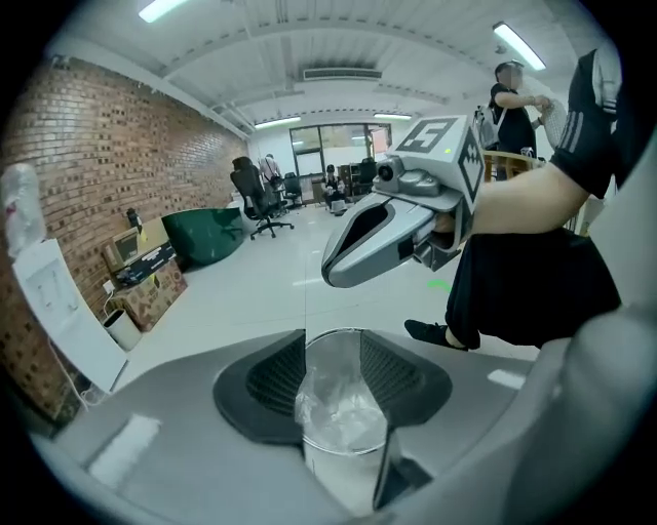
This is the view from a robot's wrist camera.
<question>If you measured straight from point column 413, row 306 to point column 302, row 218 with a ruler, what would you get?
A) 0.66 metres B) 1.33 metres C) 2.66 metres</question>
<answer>C</answer>
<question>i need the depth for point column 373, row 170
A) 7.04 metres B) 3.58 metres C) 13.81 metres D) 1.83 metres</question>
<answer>B</answer>
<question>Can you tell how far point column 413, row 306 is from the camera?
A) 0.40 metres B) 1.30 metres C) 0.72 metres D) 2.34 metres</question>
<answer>C</answer>
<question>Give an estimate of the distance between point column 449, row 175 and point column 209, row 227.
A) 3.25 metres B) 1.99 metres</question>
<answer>B</answer>
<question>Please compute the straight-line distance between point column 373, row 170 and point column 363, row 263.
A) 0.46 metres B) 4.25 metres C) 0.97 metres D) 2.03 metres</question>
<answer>B</answer>
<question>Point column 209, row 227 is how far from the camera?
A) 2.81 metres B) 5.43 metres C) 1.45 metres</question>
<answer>C</answer>
